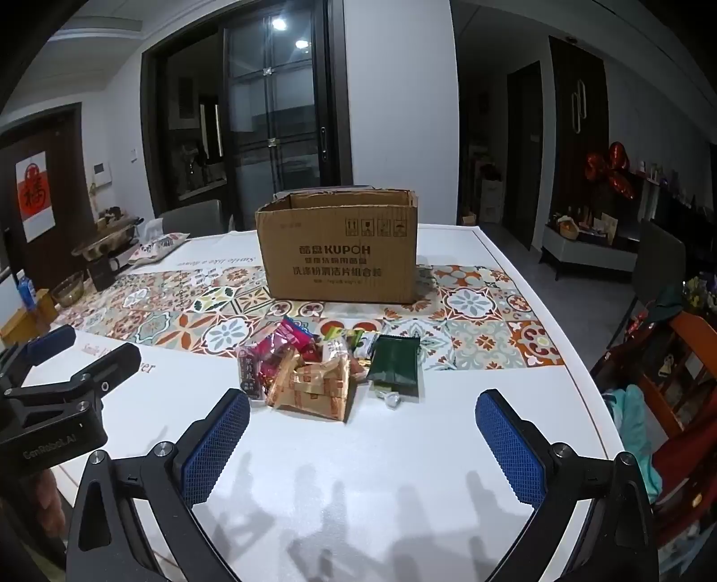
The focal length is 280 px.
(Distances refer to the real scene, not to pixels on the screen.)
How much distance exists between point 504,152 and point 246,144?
3143 millimetres

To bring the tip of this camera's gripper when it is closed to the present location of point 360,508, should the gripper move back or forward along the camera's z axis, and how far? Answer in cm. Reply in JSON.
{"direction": "forward", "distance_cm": 4.9}

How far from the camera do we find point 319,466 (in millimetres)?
213

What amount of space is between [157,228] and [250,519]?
0.97m

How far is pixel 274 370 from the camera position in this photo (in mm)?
299

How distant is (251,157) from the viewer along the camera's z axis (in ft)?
4.86

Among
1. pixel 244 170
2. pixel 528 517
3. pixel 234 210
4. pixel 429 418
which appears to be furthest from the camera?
pixel 234 210

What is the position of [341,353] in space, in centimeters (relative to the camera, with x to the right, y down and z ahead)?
(-2.3, 4.9, 29.8)

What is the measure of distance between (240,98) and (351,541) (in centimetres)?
201.8

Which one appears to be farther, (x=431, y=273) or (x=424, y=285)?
(x=431, y=273)

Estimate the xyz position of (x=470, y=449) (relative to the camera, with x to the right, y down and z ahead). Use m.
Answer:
(0.098, 0.129, 0.215)

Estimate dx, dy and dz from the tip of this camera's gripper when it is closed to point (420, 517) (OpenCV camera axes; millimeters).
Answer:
(44, 127, 39)

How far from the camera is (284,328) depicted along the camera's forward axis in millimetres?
319

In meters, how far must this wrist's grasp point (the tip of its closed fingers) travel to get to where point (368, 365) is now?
0.19

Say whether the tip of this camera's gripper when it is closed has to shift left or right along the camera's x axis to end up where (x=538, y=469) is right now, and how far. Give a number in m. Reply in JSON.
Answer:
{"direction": "right", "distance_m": 0.049}

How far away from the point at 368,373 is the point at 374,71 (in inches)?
60.51

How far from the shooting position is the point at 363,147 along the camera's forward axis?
1320mm

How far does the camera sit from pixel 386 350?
316 millimetres

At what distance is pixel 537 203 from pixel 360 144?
79.73 inches

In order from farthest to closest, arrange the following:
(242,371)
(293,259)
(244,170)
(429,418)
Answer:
(244,170), (293,259), (242,371), (429,418)

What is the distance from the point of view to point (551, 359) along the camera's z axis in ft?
0.97

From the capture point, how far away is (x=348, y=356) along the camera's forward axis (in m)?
0.28

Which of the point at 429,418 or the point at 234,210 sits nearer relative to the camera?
the point at 429,418

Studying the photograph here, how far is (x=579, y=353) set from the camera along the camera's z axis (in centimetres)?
123.1

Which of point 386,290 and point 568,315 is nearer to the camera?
point 386,290

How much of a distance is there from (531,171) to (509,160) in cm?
62.9

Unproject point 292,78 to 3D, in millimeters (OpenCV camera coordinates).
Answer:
(-419, -1375, 1183)
